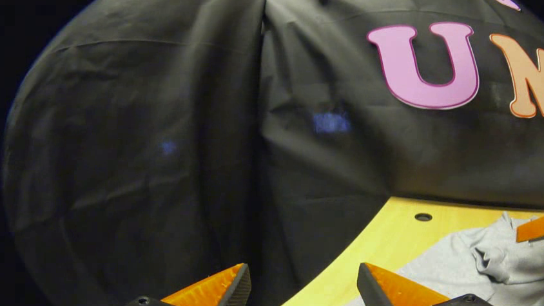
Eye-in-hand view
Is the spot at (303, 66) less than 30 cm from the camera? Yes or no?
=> No.
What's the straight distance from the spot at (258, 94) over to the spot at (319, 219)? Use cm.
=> 52.9 cm.
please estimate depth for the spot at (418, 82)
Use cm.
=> 44.6 cm.
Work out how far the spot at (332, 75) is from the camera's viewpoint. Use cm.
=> 60.4 cm.
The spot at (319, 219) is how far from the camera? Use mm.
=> 672 mm.
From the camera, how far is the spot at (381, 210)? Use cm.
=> 54.8 cm.
